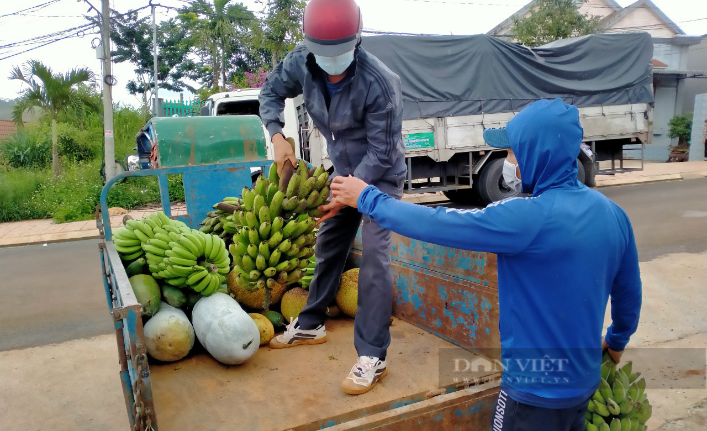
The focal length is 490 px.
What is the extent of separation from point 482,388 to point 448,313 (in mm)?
634

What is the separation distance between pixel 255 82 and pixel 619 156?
11.6m

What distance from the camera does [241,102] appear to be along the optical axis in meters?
9.36

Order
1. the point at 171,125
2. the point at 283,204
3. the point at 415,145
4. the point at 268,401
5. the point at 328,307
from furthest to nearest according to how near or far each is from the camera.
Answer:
the point at 415,145, the point at 171,125, the point at 328,307, the point at 283,204, the point at 268,401

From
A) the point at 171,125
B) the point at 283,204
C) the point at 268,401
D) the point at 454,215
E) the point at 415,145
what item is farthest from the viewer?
the point at 415,145

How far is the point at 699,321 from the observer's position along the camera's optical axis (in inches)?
173

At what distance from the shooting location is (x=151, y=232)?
9.95 ft

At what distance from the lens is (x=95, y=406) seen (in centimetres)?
324

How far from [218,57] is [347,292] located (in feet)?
69.1

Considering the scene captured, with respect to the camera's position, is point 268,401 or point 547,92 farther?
point 547,92

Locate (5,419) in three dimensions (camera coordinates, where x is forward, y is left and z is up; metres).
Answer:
(3.08, 2.17, -1.27)

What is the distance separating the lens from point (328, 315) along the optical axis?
318cm

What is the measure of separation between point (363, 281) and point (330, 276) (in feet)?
1.33

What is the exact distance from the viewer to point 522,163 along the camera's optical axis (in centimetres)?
159

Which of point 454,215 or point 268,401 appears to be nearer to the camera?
point 454,215

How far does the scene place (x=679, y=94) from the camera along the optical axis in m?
20.9

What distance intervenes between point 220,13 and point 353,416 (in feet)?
68.6

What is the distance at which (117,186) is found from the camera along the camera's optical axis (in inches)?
504

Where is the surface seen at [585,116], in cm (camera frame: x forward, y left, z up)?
(1120, -525, 223)

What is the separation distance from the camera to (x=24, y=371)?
3.86 meters

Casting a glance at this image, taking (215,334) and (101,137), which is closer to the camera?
(215,334)

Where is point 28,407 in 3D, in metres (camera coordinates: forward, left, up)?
(3.24, 2.13, -1.26)

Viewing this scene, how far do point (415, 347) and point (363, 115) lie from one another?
4.08 ft
